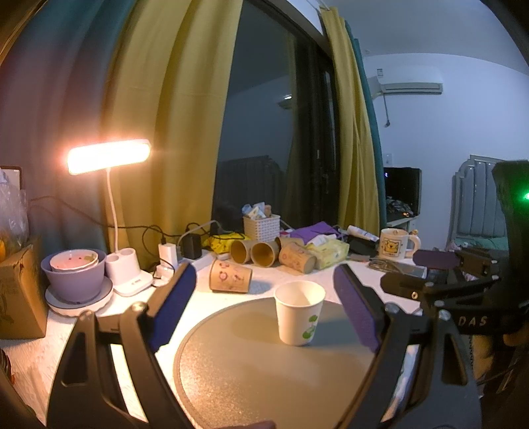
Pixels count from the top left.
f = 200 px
Compute the position of the brown paper cup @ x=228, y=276 relative to the camera in centimetres. Axis convention: x right, y down, z forward. [-7.0, 12.8, 39.6]
